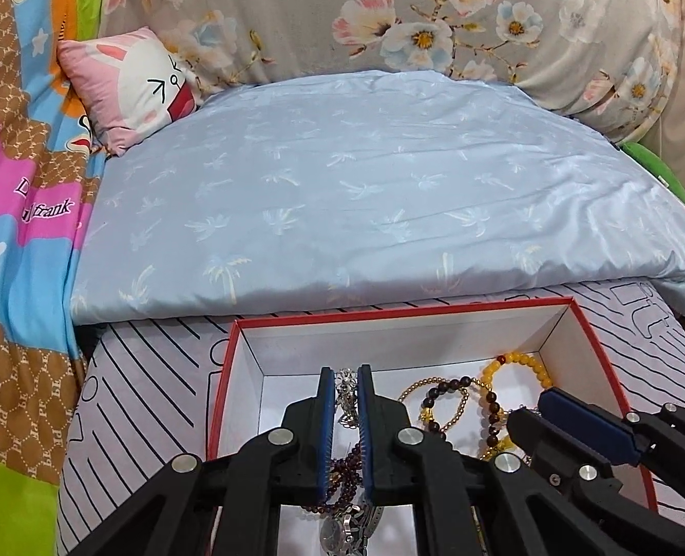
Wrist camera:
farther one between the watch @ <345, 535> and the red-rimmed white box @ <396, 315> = red-rimmed white box
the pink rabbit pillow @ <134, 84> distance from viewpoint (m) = 0.500
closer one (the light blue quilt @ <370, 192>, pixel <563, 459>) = pixel <563, 459>
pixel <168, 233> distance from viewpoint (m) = 0.291
